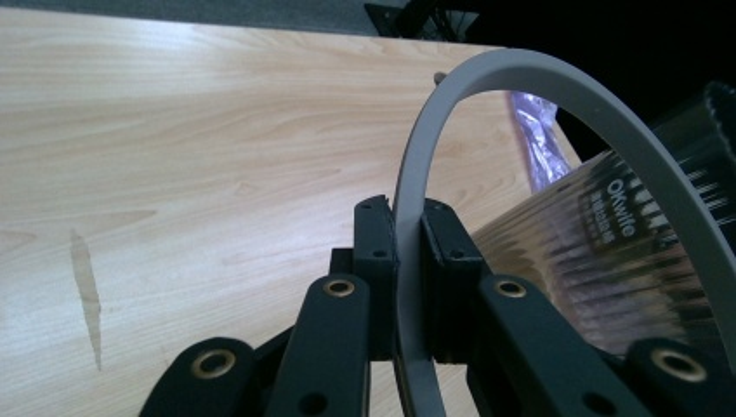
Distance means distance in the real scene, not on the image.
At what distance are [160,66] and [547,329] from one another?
0.386m

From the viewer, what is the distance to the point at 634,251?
236 millimetres

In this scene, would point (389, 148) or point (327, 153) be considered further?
point (389, 148)

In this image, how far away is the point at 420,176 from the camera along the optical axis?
103 mm

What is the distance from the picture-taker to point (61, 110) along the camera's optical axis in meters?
0.285

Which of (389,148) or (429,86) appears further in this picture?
(429,86)

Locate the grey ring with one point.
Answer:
[486,82]

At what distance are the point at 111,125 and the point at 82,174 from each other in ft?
0.158

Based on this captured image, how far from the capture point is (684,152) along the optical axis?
0.743 ft

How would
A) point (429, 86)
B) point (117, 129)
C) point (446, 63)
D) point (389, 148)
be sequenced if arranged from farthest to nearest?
point (446, 63) > point (429, 86) > point (389, 148) > point (117, 129)

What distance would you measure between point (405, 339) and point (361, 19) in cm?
180.8

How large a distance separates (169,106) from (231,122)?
5.3cm

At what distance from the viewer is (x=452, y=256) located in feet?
0.259

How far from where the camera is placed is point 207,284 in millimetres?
285

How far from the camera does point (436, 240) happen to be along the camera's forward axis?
0.085 m

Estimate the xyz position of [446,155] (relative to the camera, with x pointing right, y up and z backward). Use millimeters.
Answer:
(103, 69, -491)

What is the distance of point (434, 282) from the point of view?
0.079m

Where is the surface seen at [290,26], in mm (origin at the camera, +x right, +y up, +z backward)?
(-293, 691, -1427)
